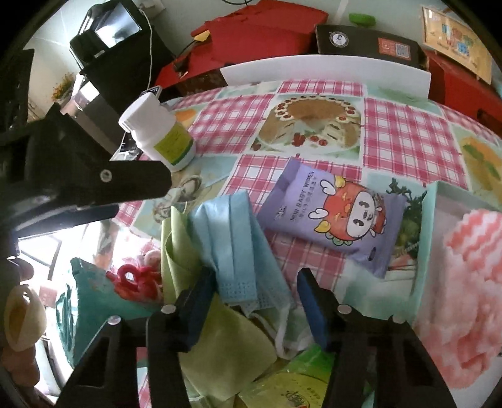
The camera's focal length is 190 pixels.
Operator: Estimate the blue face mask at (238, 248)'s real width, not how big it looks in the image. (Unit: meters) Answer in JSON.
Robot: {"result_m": 0.038}
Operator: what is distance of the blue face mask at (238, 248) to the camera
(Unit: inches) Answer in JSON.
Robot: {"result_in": 4.5}
